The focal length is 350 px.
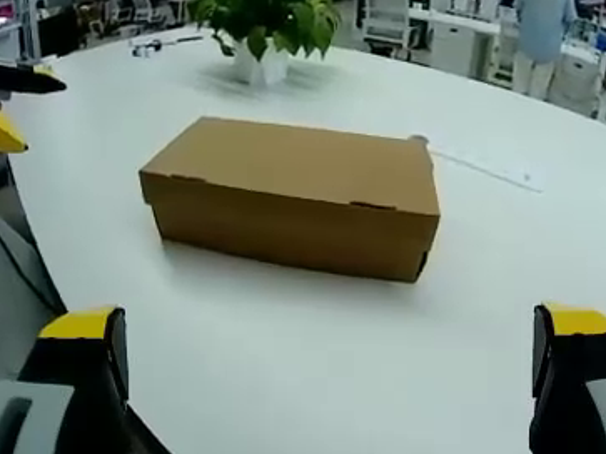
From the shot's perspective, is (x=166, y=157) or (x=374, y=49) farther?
(x=374, y=49)

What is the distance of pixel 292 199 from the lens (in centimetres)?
31.1

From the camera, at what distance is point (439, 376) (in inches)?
10.55

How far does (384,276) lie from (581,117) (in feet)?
2.954

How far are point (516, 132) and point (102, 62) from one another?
4.618 feet

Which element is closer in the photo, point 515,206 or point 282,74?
point 515,206

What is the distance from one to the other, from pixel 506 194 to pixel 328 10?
0.604 meters

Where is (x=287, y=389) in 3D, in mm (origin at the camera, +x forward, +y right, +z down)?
(266, -14, 134)

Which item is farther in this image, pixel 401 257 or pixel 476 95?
pixel 476 95

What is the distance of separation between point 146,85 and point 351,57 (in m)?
0.687

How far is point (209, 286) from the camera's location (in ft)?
1.139

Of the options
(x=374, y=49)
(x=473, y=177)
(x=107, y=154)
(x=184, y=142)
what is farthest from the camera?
(x=374, y=49)

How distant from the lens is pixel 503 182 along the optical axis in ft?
1.632

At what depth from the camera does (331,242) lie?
13.23 inches

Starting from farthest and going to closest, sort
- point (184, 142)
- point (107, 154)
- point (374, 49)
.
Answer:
point (374, 49)
point (107, 154)
point (184, 142)

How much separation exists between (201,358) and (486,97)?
3.043ft

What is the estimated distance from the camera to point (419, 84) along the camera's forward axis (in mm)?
881

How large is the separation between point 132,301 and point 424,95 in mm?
792

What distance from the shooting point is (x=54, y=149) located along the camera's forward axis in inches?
22.17

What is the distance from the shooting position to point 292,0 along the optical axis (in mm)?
687

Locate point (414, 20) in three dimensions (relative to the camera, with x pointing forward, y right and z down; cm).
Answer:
(295.6, 111.9, -203.8)

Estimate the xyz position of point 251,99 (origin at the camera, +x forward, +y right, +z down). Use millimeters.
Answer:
(751, -120, -284)

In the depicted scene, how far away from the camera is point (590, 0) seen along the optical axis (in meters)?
3.314
